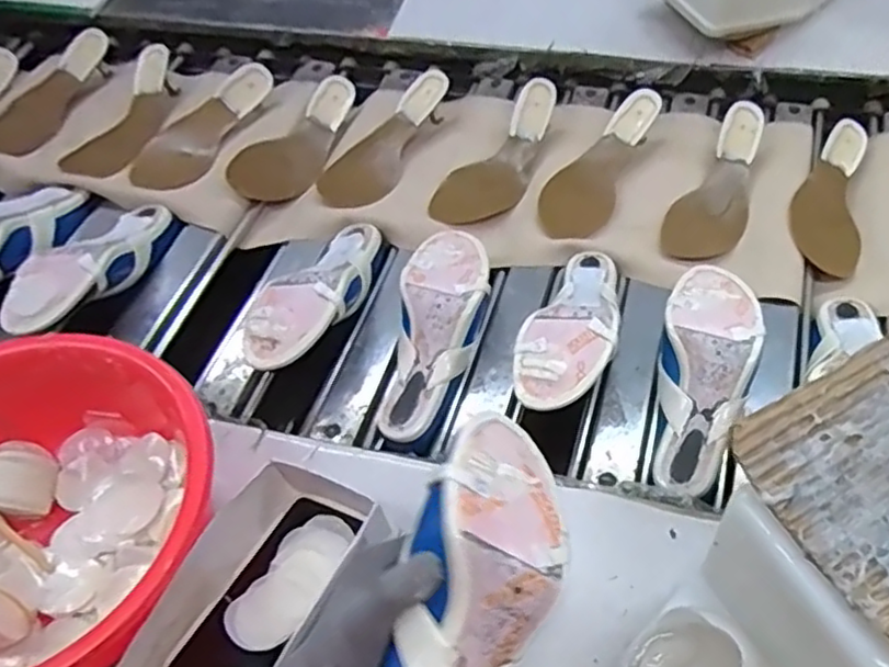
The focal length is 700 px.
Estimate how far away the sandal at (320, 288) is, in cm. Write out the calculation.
Edge pixels: (244, 354), (382, 238)
True span ≈ 18.8 cm
Span in the image = √((382 − 244)² + (354 − 238)²) = 180 px
Depth = focal length × true span ÷ span in the image = 700 × 18.8 ÷ 180 = 73.1 cm
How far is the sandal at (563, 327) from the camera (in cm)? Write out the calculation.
Edge pixels: (615, 264), (516, 398)
True span ≈ 16.3 cm
Span in the image = √((615 − 516)² + (398 − 264)²) = 167 px
Depth = focal length × true span ÷ span in the image = 700 × 16.3 ÷ 167 = 68.3 cm
